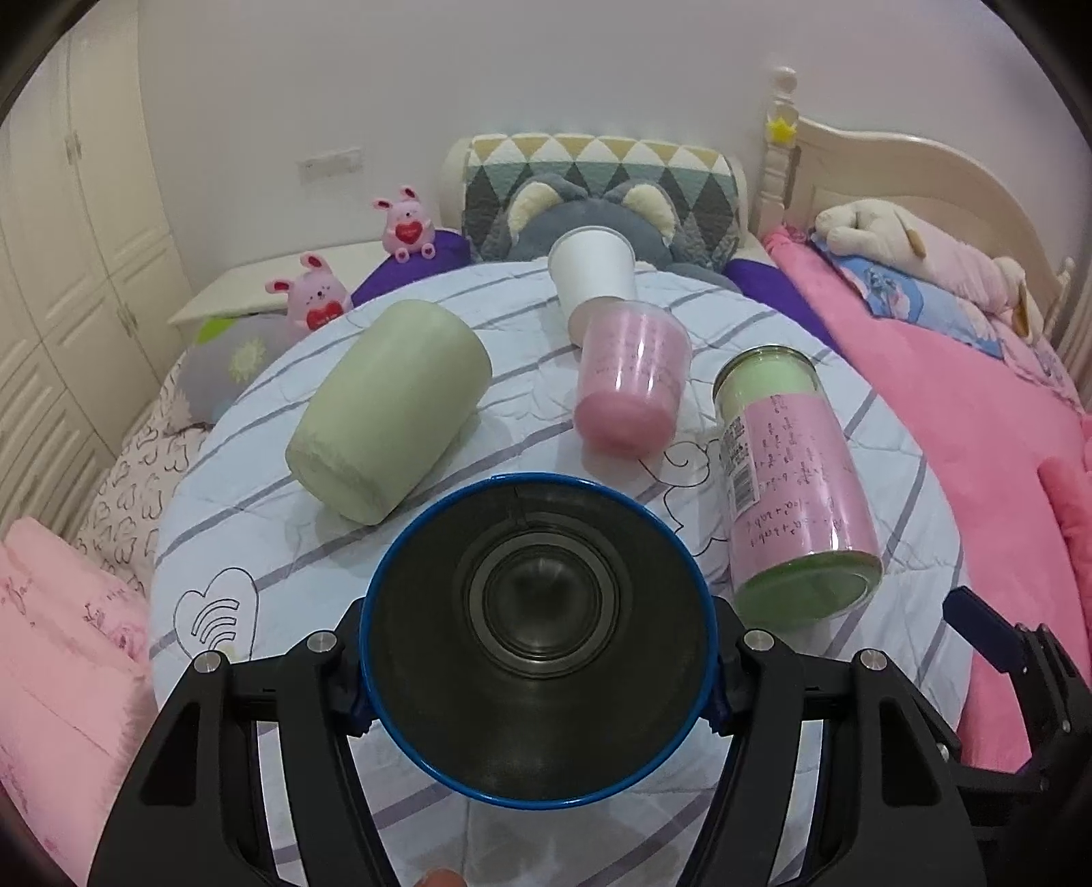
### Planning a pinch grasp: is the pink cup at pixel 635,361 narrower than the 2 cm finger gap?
No

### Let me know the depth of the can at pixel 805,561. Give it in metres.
The depth is 0.121 m.

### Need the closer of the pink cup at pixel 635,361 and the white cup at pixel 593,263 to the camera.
The pink cup is the nearer one.

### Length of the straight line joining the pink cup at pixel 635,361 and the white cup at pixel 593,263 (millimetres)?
Roughly 122 mm in a straight line.

